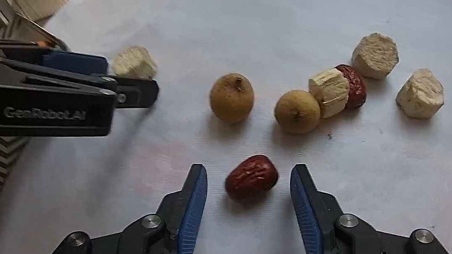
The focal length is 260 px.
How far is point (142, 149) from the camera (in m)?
0.156
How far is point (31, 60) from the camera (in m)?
0.128
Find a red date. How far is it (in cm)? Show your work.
Pixel: (250, 183)
Endpoints: (229, 197), (272, 163)
Apparent span = √((272 - 229)² + (197 - 163)²) = 55 px
Real span ≈ 2.7 cm
Depth = focal length · real span / apparent span = 260 · 2.7 / 55 = 12.8 cm
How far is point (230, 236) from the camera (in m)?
0.122
